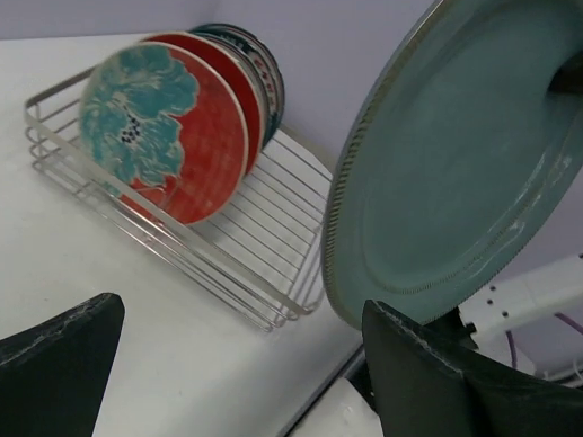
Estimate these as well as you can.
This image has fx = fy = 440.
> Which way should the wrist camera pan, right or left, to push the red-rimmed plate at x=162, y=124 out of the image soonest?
right
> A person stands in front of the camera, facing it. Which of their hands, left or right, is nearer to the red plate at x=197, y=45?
right
